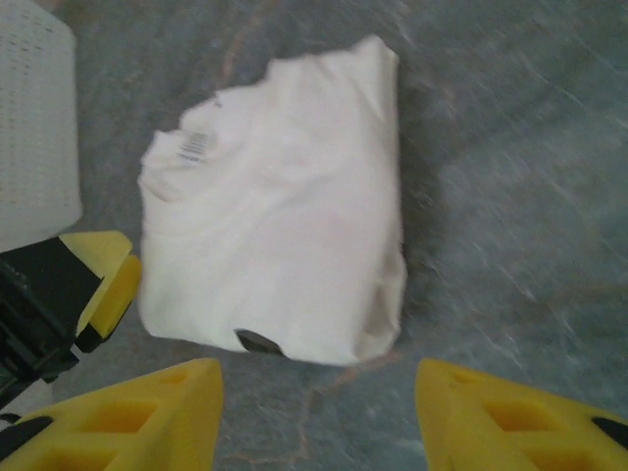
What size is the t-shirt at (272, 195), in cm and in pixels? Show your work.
Actual size ~ 16.8 cm
Edge pixels: (272, 61), (272, 351)
Apparent size = 351 - 61 = 290 px
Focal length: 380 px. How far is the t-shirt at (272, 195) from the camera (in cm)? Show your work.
Distance from the camera = focal length * actual size / apparent size = 380 * 16.8 / 290 = 22.0 cm
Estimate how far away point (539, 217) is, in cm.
17.1
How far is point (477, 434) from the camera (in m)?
0.060
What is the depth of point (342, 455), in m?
0.233
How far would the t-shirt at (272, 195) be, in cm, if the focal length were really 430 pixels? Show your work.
Distance from the camera = focal length * actual size / apparent size = 430 * 16.8 / 290 = 24.9 cm
